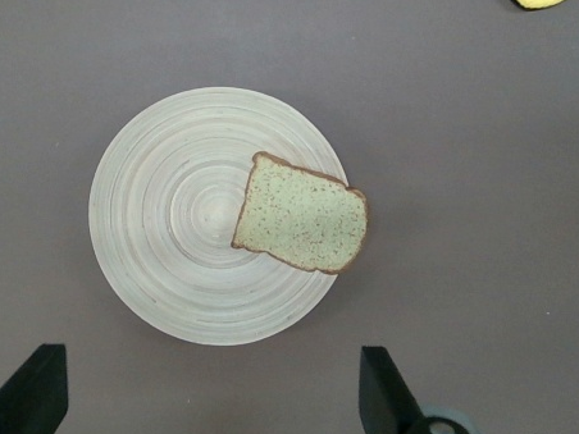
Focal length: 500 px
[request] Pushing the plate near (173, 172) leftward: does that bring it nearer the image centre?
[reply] No
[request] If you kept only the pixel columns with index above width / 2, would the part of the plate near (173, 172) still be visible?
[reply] No
